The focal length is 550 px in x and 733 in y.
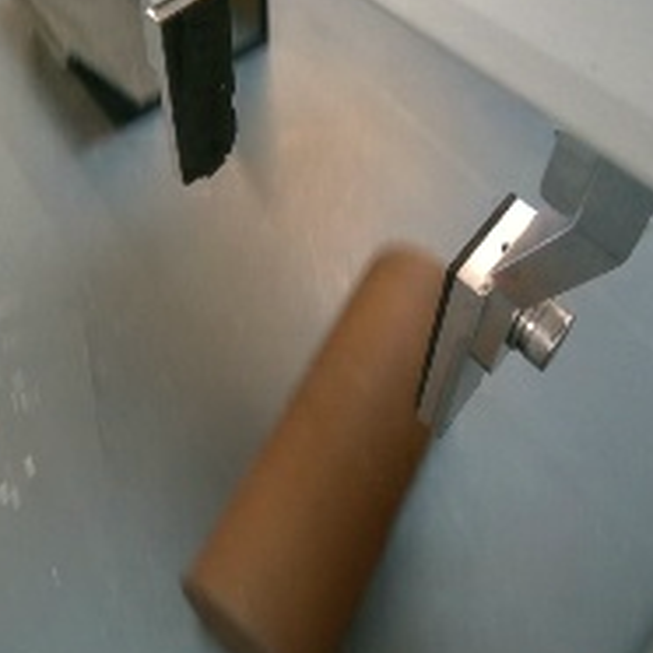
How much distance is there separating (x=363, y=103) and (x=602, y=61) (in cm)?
21.6

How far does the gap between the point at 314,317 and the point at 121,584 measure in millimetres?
98

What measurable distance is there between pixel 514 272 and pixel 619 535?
0.347ft

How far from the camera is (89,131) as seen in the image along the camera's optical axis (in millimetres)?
252

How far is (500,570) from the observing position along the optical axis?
6.66 inches

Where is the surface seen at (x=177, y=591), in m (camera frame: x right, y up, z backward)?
(-0.045, -0.060, -0.158)

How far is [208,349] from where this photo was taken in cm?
20.0

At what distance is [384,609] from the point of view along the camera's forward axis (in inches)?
6.33

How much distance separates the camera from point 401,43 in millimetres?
297

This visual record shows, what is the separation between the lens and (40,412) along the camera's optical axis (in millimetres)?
183

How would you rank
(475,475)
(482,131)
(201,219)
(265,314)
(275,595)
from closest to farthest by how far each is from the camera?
(275,595) → (475,475) → (265,314) → (201,219) → (482,131)

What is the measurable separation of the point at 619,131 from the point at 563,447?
14.1cm

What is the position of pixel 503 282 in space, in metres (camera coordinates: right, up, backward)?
(0.035, 0.006, -0.111)

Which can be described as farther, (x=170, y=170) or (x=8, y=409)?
(x=170, y=170)

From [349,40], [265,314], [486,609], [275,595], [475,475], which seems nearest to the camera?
[275,595]

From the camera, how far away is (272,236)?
8.97 inches

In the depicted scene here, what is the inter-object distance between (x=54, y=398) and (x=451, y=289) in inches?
5.58

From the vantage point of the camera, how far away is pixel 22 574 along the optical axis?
157 mm

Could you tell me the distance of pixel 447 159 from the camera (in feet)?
0.841

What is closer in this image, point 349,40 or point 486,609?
point 486,609

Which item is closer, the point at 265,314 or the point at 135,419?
the point at 135,419

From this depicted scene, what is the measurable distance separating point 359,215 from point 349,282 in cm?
2.9

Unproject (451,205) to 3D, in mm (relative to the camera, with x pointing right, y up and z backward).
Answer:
(53, 39, -242)
